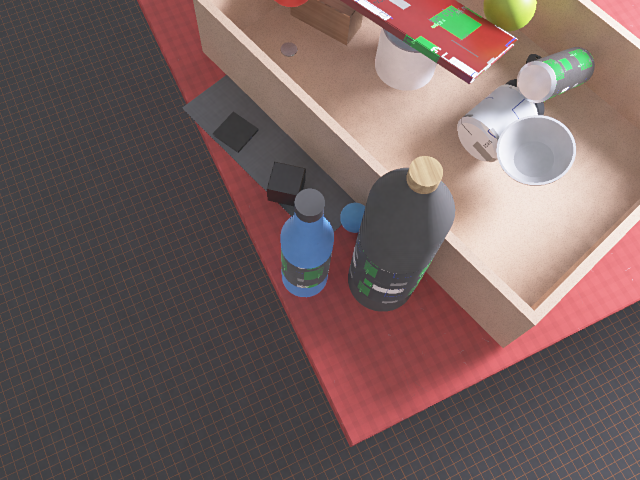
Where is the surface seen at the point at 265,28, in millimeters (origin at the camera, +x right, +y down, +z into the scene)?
(-82, -319, 1017)

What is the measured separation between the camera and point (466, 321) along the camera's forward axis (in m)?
0.869

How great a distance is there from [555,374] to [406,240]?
1035 mm

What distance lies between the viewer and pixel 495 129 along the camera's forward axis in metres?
0.885

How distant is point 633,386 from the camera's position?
1.525m

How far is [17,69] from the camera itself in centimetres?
175.5

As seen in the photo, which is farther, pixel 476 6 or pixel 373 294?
pixel 476 6

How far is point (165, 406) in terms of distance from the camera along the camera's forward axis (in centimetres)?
146.5

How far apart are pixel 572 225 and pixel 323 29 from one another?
45.8 centimetres

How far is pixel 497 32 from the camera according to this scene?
916 mm

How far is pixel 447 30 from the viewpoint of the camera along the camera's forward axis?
87.5cm

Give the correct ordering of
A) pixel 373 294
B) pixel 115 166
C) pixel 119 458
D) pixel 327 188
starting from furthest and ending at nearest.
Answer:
pixel 115 166, pixel 119 458, pixel 327 188, pixel 373 294

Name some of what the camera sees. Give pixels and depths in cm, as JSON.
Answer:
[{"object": "ball", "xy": [352, 217], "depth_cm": 87.2}, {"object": "jar", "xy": [494, 120], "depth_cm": 88.8}]

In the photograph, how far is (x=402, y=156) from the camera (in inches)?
37.33

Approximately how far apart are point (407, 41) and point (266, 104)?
0.714ft

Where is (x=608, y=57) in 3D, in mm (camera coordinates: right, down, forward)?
(401, -254, 938)

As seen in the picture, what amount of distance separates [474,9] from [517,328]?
529 mm

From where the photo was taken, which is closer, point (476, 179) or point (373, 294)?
point (373, 294)
